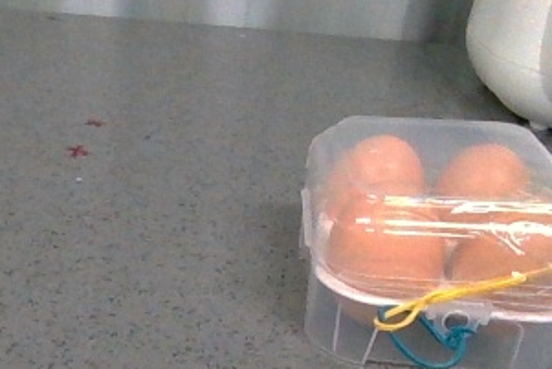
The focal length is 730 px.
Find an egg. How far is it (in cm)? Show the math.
Position in the image: (386, 250)
Opposite edges: (329, 233), (445, 262)
Apparent size = √((445 − 329)² + (262 − 233)²) = 120 px
Physical size ≈ 4.1 cm
Distance from the camera = focal length × physical size ÷ apparent size = 730 × 4.1 ÷ 120 = 24.9 cm
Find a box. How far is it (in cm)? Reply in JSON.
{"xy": [452, 241], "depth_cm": 25.8}
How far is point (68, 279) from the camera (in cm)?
31.5
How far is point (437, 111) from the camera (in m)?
0.533
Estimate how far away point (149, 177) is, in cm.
40.6
